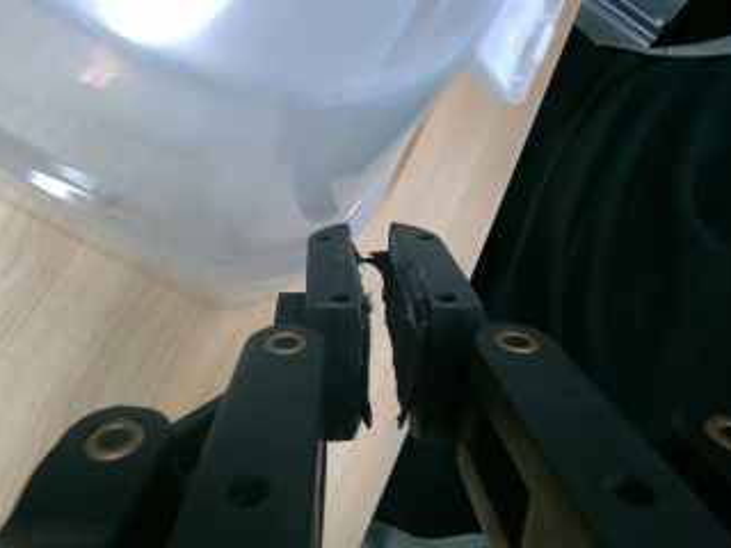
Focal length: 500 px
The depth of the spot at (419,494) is 33.1cm.
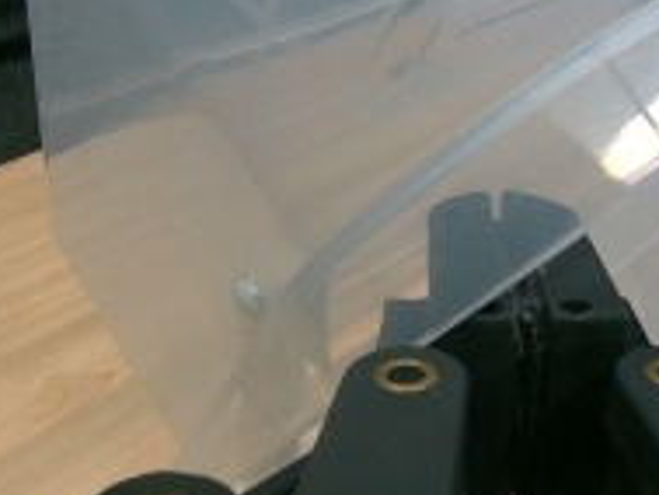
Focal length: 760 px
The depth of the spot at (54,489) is 33.4cm.
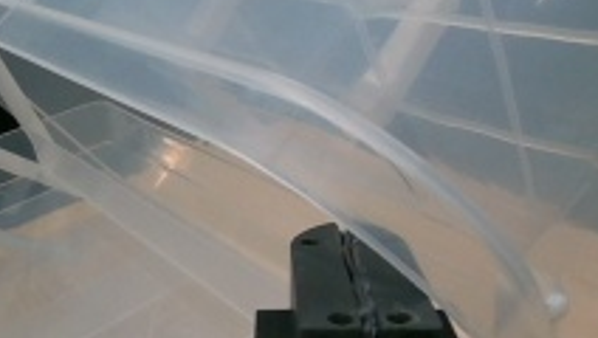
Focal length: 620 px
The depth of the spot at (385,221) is 8.8cm.
